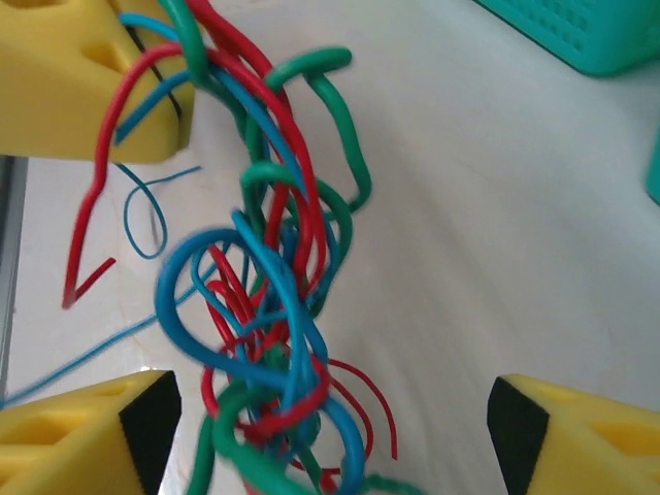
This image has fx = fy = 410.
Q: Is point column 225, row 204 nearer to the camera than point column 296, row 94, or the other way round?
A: Point column 225, row 204.
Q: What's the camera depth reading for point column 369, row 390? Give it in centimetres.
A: 16.3 cm.
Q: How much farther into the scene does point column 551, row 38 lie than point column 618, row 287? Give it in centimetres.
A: 8.7 cm.
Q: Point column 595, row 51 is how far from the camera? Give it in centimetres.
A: 24.0 cm.
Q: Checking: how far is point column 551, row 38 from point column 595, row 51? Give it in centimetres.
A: 3.3 cm.
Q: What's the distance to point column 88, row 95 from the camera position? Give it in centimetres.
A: 6.5 cm.
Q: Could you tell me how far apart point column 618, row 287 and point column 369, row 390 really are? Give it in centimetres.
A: 11.8 cm.
